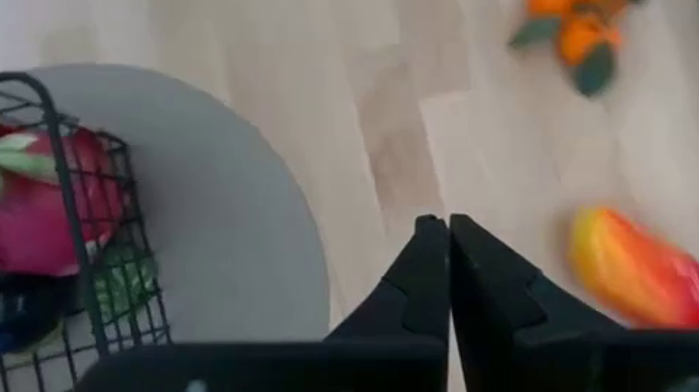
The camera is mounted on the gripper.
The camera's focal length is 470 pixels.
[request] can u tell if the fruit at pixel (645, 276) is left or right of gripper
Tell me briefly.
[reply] Confirmed: right.
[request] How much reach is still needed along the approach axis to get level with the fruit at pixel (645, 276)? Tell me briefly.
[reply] Something like 17.1 centimetres.
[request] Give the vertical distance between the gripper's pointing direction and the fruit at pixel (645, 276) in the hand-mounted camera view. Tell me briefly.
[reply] Looks like 12.6 centimetres down.
